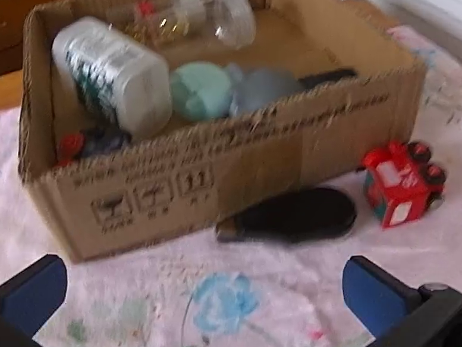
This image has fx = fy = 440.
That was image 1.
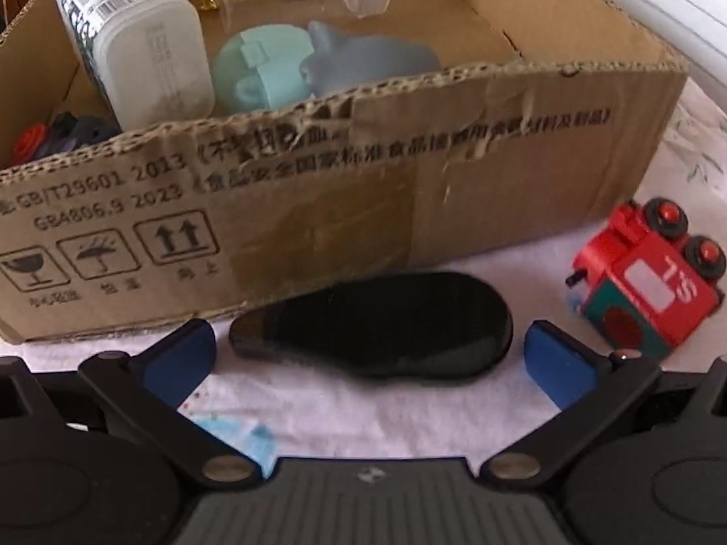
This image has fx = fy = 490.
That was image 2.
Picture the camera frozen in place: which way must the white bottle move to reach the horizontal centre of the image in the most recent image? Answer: right
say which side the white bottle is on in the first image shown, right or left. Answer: left
